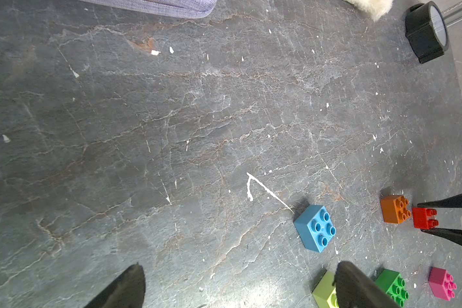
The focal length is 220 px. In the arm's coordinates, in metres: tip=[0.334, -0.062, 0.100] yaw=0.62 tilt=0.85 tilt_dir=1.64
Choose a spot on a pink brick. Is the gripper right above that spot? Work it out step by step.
Pink brick: at (441, 280)
Where the gripper would land: (184, 248)
Offset right in the picture ~ 0.424 m
Offset up in the picture ~ -0.080 m
Picture right, in the arm's axes = (cos(yaw), sin(yaw)) = (cos(0.62), sin(0.62)) = (0.814, 0.581)
Picture up, in the arm's axes = (-sin(yaw), cos(yaw)) = (-0.581, 0.814)
Move = offset right * picture right + offset up * picture up = 0.424 * (0.814, 0.581) + (-0.080) * (-0.581, 0.814) = (0.392, 0.181) m
New position = tip + move = (0.334, -0.062) + (0.392, 0.181) = (0.726, 0.119) m
Distance to move = sqrt(0.392**2 + 0.181**2) = 0.432 m
Lined up (within 0.02 m)? 0.432 >= 0.02, so no
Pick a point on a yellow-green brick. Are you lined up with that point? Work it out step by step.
Yellow-green brick: at (324, 293)
Where the gripper would land: (184, 248)
Offset right in the picture ~ 0.144 m
Offset up in the picture ~ -0.051 m
Picture right, in the arm's axes = (cos(yaw), sin(yaw)) = (cos(0.62), sin(0.62)) = (0.814, 0.581)
Picture up, in the arm's axes = (-sin(yaw), cos(yaw)) = (-0.581, 0.814)
Move = offset right * picture right + offset up * picture up = 0.144 * (0.814, 0.581) + (-0.051) * (-0.581, 0.814) = (0.147, 0.042) m
New position = tip + move = (0.334, -0.062) + (0.147, 0.042) = (0.481, -0.020) m
Distance to move = sqrt(0.147**2 + 0.042**2) = 0.153 m
Lined up (within 0.02 m)? 0.153 >= 0.02, so no
